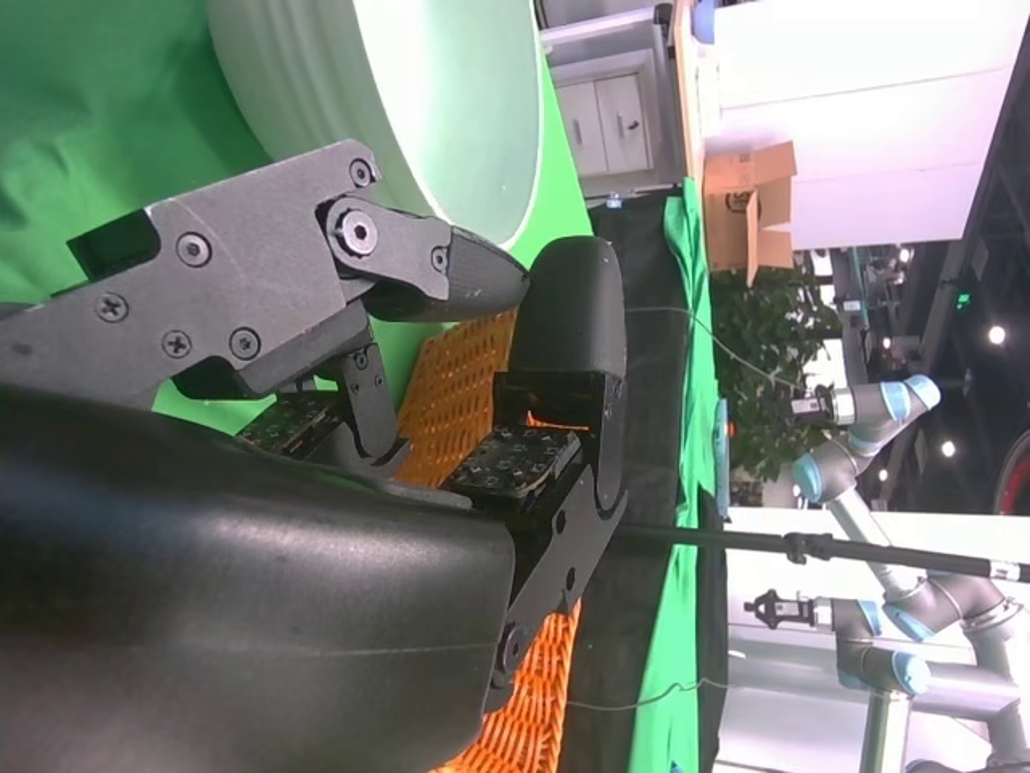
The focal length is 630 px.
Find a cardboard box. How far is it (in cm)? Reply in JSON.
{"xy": [745, 184], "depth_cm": 223.7}
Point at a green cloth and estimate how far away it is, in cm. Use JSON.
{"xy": [667, 723], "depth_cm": 83.4}
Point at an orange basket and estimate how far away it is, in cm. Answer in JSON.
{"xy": [448, 401], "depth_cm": 33.4}
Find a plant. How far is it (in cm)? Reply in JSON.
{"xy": [778, 322], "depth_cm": 443.8}
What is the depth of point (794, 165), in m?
2.244
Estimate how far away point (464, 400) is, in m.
0.320
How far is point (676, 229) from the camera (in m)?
1.231
